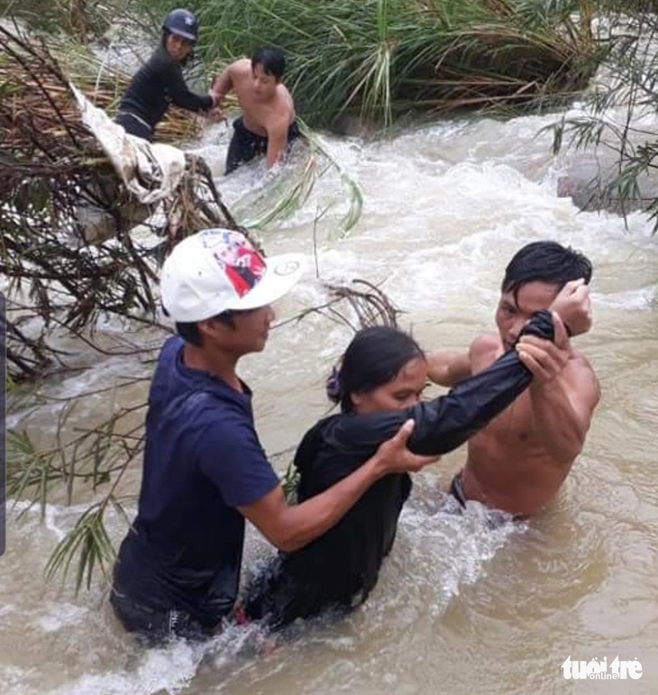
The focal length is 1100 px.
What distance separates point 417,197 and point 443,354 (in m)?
3.90

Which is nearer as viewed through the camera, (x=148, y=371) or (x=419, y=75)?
(x=148, y=371)

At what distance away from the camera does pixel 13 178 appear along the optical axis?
3.62 m

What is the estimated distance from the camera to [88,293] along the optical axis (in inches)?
170

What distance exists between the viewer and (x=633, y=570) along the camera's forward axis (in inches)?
126

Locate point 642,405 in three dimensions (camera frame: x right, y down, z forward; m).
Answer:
(1.22, 0.22, 4.25)

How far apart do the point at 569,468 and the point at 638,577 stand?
381 millimetres

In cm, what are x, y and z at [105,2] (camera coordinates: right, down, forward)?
(-212, -329, 1044)

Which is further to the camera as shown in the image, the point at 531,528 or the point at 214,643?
the point at 531,528

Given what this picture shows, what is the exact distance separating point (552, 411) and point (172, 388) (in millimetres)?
1006

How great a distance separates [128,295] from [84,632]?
1.76 metres

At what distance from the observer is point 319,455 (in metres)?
2.58

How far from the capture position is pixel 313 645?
2889mm

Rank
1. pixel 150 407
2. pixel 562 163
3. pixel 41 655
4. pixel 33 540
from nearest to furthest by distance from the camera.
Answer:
pixel 150 407, pixel 41 655, pixel 33 540, pixel 562 163

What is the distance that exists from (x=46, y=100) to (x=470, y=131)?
194 inches

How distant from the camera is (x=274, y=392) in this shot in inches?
179

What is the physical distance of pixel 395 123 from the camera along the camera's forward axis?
8.70 meters

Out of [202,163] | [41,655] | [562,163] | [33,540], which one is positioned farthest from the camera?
[562,163]

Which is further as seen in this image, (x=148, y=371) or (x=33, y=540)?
(x=148, y=371)

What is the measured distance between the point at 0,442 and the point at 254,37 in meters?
5.96

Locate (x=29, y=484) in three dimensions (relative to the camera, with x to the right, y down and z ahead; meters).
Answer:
(-0.93, 0.42, 3.38)

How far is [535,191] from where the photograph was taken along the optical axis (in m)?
7.16

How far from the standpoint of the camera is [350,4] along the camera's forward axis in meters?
8.27
